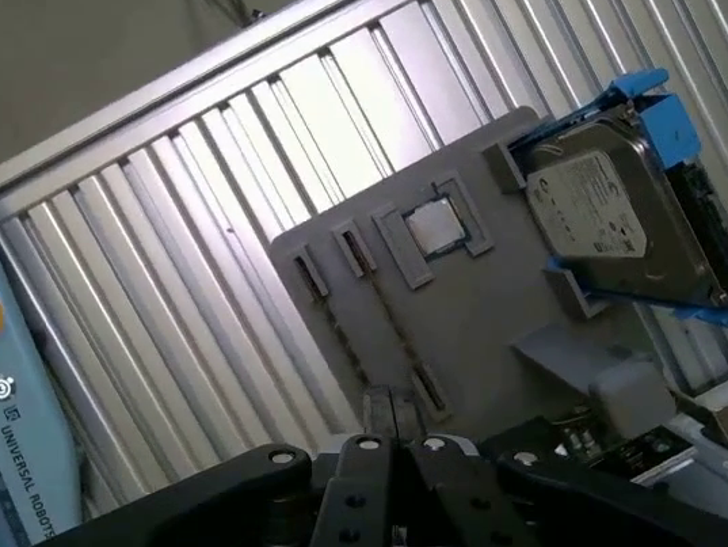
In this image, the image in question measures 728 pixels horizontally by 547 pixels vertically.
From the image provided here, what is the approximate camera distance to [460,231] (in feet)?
1.183

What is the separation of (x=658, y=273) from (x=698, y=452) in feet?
0.473

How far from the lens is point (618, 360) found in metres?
0.266

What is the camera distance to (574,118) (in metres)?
0.263

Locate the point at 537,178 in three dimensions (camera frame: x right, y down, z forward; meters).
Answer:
(0.107, -0.059, 0.331)

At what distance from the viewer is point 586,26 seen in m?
0.372

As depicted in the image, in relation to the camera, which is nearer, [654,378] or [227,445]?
[654,378]

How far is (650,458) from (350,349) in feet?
0.678

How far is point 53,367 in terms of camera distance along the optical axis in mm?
371

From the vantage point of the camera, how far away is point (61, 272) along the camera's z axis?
36.8cm

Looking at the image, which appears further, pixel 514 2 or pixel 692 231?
pixel 514 2

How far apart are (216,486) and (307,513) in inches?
0.79

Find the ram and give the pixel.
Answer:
(629,447)

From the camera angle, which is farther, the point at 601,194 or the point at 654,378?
the point at 601,194

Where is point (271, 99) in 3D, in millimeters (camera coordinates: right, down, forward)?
(-64, -120, 366)

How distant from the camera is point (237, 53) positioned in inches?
14.17

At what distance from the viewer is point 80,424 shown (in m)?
0.380

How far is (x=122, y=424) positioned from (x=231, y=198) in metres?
0.177
